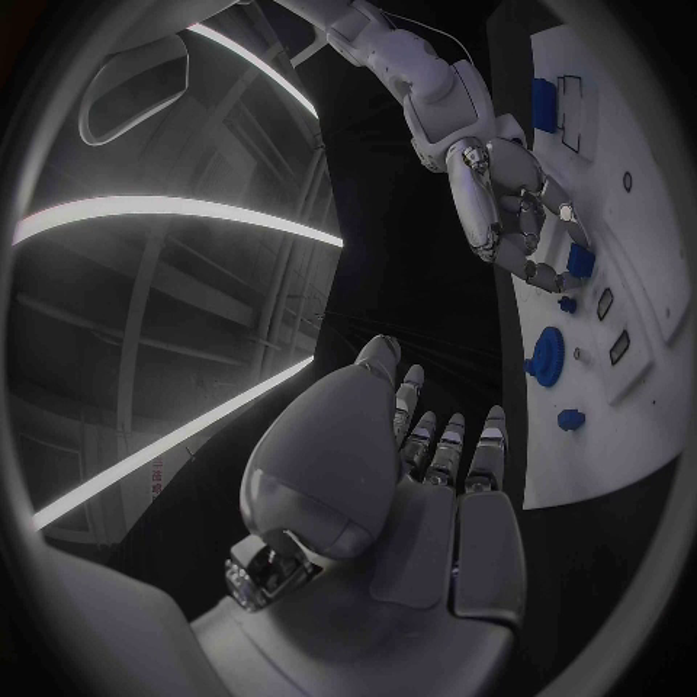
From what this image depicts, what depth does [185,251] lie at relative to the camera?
1488 millimetres

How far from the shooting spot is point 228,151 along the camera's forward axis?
160.7 cm

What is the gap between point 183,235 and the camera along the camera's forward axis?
4.735 ft

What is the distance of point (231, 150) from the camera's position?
1630mm
